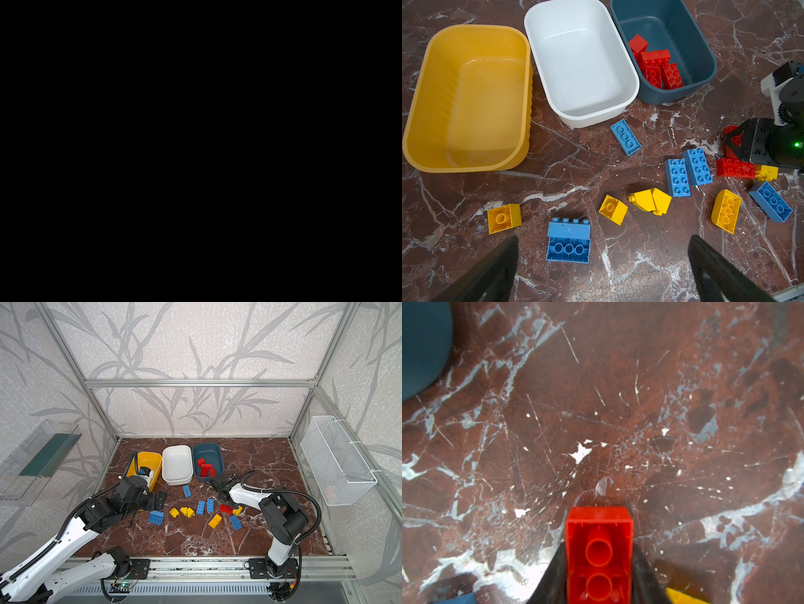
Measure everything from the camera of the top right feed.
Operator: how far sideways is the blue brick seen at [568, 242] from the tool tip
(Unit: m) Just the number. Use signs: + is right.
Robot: -0.052
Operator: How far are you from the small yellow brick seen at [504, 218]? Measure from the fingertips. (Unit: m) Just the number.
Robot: 0.225
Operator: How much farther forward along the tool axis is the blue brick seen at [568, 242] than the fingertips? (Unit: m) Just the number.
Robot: 0.120
